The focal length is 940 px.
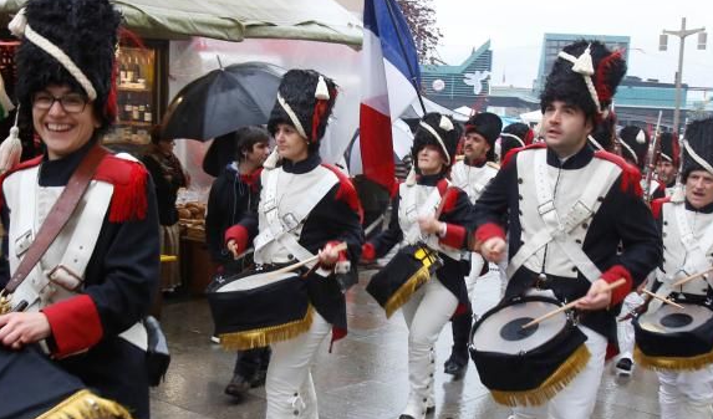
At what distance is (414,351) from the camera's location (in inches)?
252

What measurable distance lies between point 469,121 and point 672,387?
3517 millimetres

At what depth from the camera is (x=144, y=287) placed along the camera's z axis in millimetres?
3090

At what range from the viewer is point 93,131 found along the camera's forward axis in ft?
10.9

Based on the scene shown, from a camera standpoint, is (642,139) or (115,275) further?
(642,139)

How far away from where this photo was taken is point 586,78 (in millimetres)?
4521

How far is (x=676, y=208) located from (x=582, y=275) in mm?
1797

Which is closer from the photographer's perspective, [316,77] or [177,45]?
[316,77]

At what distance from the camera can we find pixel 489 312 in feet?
15.0

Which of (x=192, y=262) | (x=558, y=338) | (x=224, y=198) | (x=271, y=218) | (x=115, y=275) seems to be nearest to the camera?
(x=115, y=275)

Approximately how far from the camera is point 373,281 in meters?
6.45

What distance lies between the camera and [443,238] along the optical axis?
5.62 meters

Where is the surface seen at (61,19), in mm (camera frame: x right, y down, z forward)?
(-1001, -645, 3218)

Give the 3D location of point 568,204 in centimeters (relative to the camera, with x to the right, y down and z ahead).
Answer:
(102, -2, 455)

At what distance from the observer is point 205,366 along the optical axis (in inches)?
293

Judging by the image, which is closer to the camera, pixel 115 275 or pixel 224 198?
pixel 115 275

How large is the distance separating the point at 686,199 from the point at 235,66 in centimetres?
532

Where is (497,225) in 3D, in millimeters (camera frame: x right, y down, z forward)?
(716, 83, 4793)

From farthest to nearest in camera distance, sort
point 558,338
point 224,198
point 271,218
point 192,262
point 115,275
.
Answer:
1. point 192,262
2. point 224,198
3. point 271,218
4. point 558,338
5. point 115,275

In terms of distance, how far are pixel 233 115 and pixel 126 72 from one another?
8.12 feet

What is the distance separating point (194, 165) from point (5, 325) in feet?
31.6

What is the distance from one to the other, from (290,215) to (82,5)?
2.13 m

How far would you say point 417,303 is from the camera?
21.9ft
